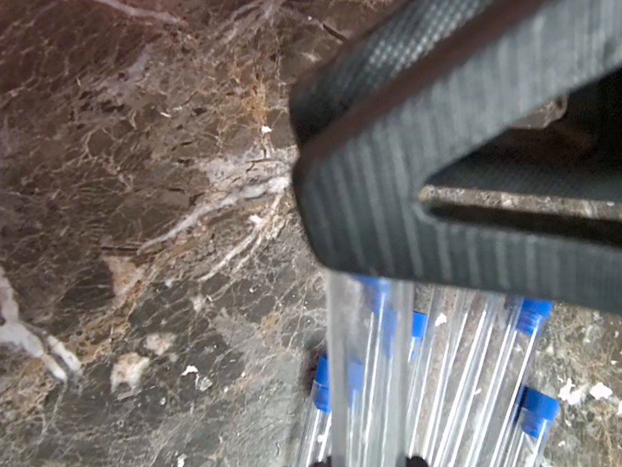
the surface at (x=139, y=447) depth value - 7 in
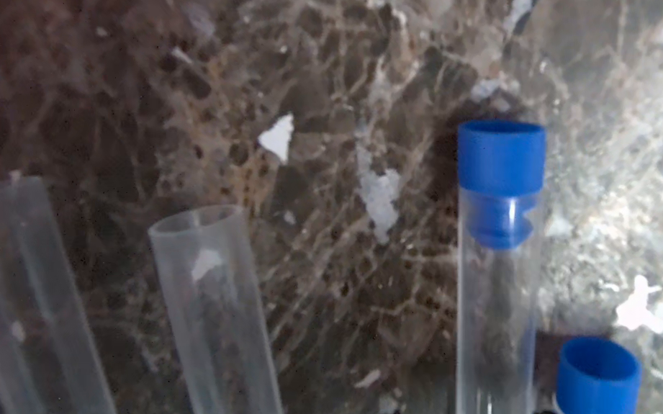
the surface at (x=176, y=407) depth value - 5 in
